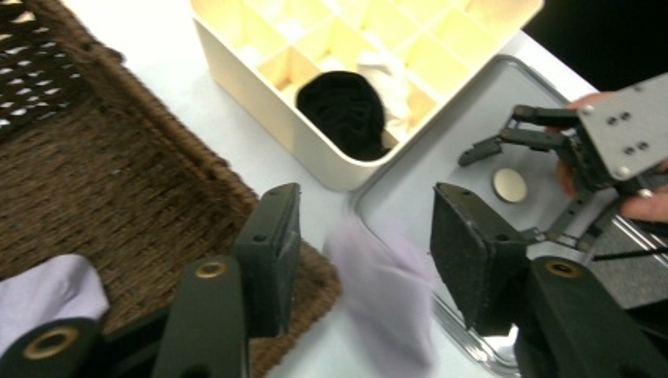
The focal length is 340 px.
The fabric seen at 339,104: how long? 2.8 inches
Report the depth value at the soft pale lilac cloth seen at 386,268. 11.2 inches
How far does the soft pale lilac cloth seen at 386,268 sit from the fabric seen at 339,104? 5.5 inches
